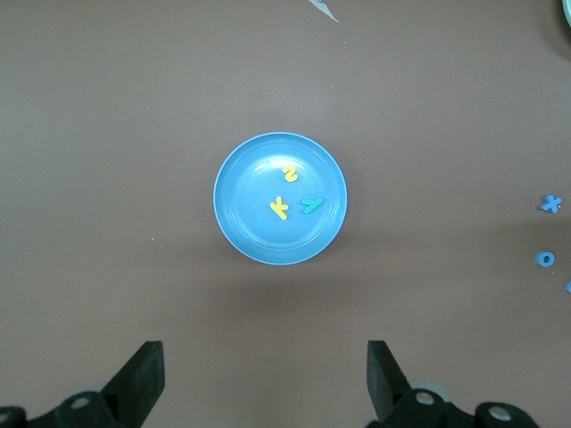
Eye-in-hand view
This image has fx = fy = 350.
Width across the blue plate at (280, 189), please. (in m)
0.197
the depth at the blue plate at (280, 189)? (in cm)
52.6
